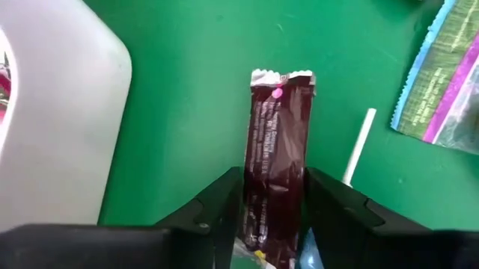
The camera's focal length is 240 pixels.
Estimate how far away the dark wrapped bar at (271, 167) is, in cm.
10.2
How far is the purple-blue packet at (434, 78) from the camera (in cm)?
10.6
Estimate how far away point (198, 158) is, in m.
0.120
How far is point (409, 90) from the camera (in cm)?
10.9
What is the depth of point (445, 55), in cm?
10.5
